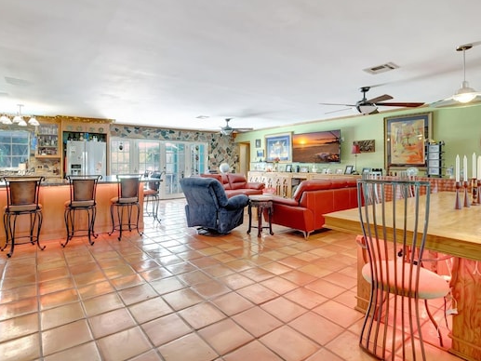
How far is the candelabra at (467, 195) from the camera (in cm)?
250.6
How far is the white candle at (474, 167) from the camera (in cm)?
262.7
